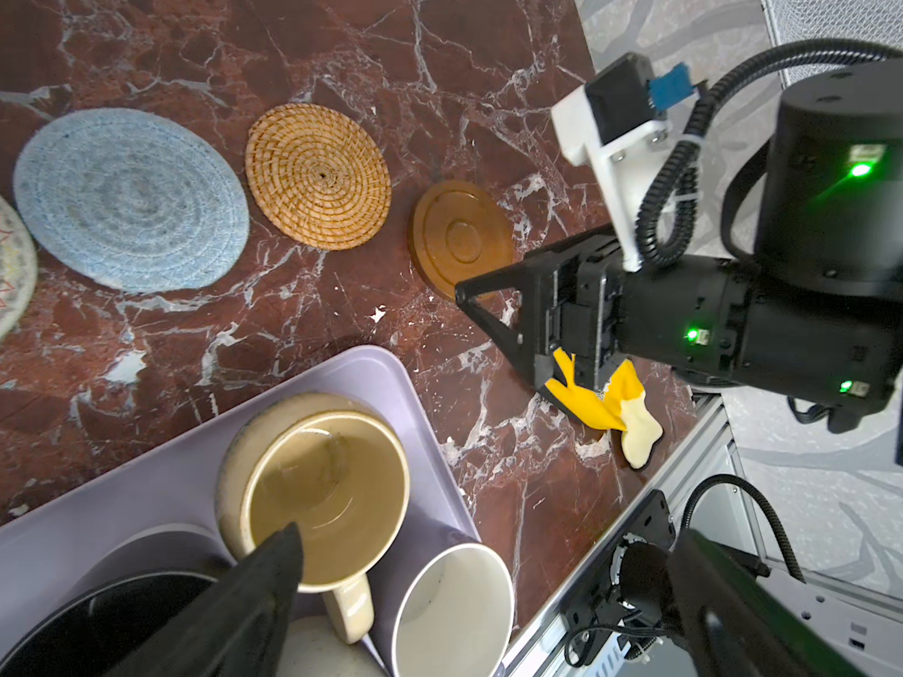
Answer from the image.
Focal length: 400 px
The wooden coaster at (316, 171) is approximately 10cm in width.
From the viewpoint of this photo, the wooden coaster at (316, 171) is 30cm away.
